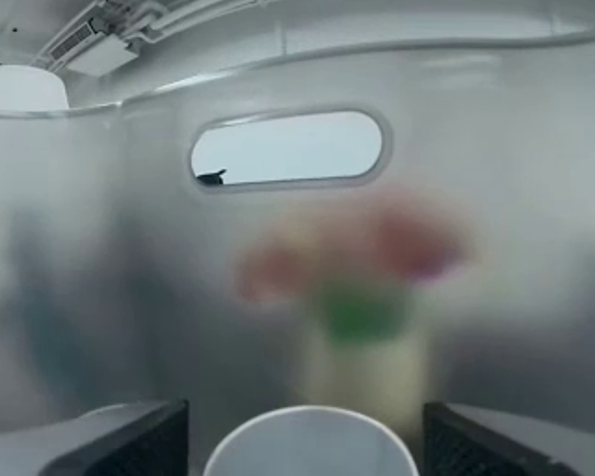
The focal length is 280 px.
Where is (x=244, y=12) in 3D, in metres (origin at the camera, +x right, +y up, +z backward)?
(-0.550, 2.389, -2.558)

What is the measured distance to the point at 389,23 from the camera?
2.129 m

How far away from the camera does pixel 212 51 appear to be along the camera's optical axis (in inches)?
107.19

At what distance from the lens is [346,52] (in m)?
0.319

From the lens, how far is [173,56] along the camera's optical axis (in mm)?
2900

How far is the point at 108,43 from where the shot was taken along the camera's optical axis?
2438 mm

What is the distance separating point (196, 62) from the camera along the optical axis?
9.203 feet

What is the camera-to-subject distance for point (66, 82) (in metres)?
3.721

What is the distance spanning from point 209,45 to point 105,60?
4.332 feet

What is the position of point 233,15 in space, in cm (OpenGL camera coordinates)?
(-67.6, 238.9, -260.3)

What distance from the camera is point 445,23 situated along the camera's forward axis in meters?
1.966

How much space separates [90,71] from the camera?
289.2cm

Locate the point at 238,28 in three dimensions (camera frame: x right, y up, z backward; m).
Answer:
(-0.604, 2.198, -2.599)
